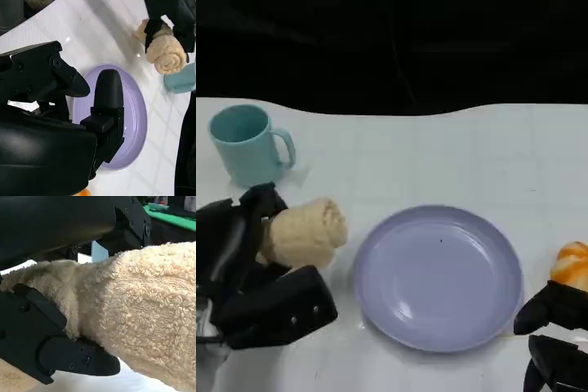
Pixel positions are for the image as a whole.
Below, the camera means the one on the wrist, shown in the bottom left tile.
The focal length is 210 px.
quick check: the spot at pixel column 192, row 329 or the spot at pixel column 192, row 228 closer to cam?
The spot at pixel column 192, row 329
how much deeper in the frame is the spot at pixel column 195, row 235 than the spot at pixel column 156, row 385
505 millimeters
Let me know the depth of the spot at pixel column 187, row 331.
82 millimeters
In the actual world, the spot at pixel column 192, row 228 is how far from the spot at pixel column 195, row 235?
25 millimeters
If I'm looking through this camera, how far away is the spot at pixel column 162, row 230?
784 millimeters
